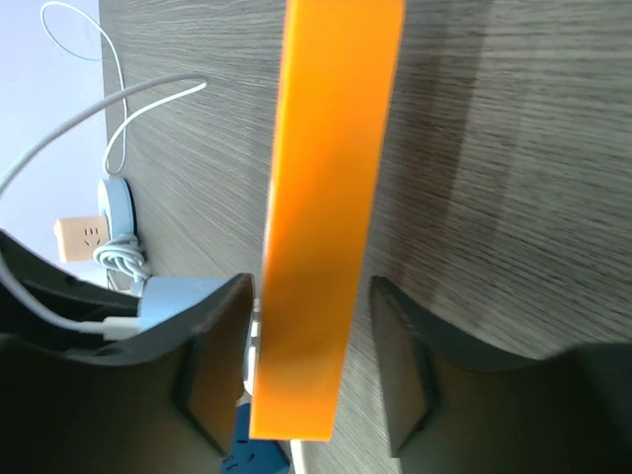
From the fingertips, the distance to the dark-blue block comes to one hundred eighty-five millimetres.
